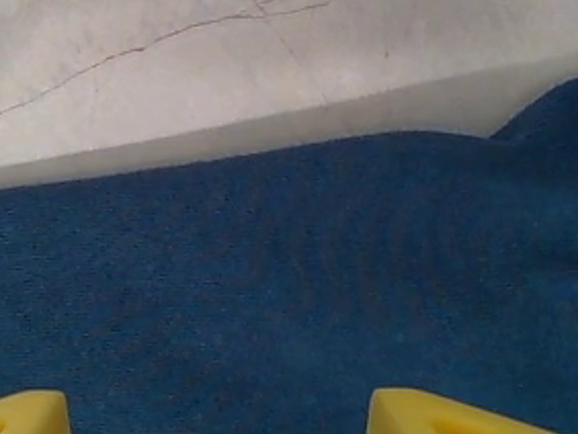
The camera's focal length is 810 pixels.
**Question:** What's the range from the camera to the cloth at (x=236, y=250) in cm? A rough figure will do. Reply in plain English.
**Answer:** From the viewpoint of this photo, the cloth at (x=236, y=250) is 14 centimeters away.

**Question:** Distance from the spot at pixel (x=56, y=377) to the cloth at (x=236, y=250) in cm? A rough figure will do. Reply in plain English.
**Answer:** The distance of the cloth at (x=236, y=250) from the spot at pixel (x=56, y=377) is about 4 centimeters.

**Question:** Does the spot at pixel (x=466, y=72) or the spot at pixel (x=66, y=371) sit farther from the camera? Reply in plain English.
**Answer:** Given the spot at pixel (x=466, y=72) and the spot at pixel (x=66, y=371), the farther one from the lens is the spot at pixel (x=66, y=371).

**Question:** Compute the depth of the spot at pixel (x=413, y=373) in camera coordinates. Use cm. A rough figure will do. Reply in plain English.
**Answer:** Looking through the camera, the spot at pixel (x=413, y=373) is about 14 centimeters away.

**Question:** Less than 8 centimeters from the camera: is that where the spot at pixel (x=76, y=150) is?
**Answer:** No

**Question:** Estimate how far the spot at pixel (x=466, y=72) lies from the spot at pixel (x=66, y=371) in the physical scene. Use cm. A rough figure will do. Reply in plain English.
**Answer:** From the spot at pixel (x=66, y=371) to the spot at pixel (x=466, y=72) it is 9 centimeters.

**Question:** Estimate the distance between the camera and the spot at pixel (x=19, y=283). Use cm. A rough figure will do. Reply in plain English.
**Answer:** Looking through the camera, the spot at pixel (x=19, y=283) is about 15 centimeters away.

